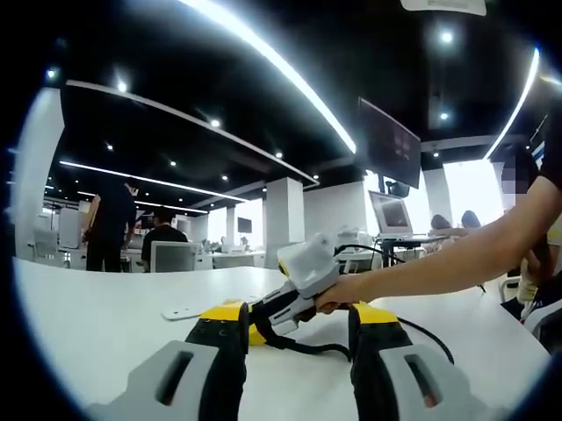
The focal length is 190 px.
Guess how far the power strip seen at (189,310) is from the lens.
0.312 m
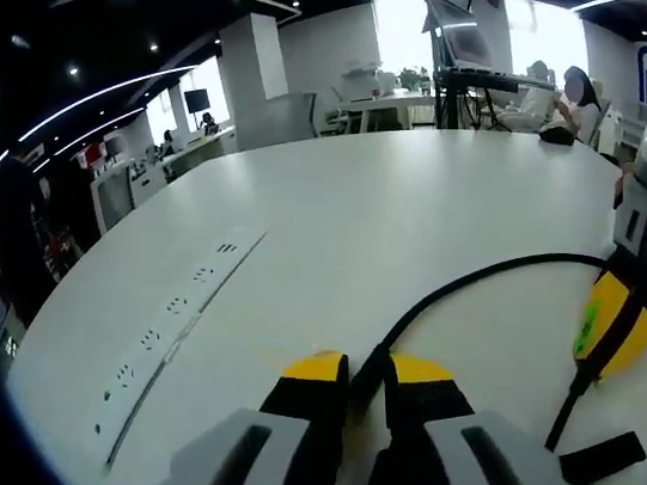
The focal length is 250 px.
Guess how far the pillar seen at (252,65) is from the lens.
3.145 m
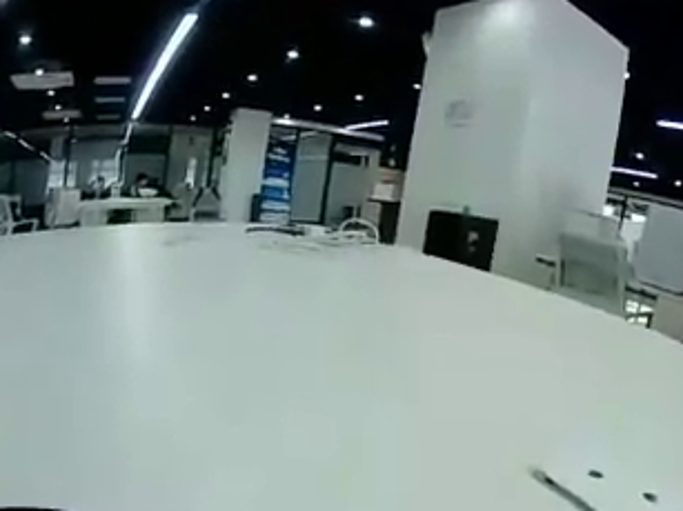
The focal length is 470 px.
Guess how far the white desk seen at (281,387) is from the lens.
0.295 m
